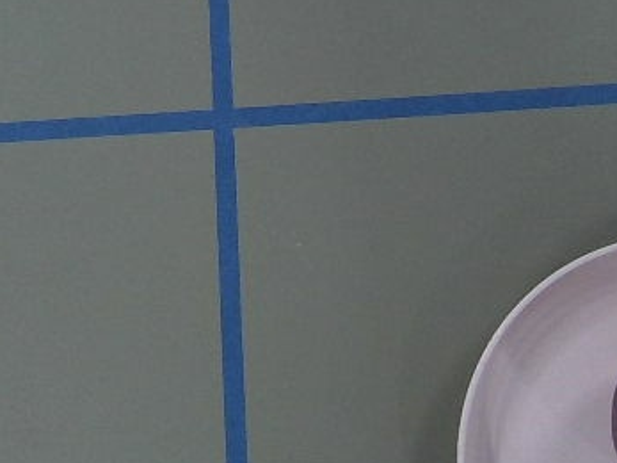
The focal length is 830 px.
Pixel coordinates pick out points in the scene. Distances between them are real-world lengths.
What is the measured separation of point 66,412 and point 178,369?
5.7 cm

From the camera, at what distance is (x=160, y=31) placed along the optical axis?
416 mm

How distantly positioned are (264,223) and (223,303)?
43 millimetres

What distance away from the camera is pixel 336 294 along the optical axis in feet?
1.302

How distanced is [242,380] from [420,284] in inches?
3.81

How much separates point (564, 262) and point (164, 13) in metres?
0.233

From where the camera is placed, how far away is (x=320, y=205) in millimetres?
402

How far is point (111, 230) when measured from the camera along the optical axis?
0.406 m

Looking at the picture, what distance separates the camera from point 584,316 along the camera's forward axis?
0.381 meters

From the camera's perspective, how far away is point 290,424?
1.283 ft

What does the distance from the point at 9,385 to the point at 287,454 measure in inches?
5.43

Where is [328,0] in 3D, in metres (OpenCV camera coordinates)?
(0.010, -0.115, 0.413)

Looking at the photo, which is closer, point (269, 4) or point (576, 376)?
point (576, 376)

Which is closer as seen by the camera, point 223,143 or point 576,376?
point 576,376

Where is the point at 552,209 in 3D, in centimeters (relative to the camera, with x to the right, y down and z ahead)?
(11.7, -1.1, 39.5)

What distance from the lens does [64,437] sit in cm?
39.6

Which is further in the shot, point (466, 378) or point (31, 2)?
point (31, 2)

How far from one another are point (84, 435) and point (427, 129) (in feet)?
0.727

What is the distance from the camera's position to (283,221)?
40.2cm

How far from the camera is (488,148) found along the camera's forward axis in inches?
15.77

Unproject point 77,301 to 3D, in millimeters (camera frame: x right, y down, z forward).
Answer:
(-112, 34, 403)
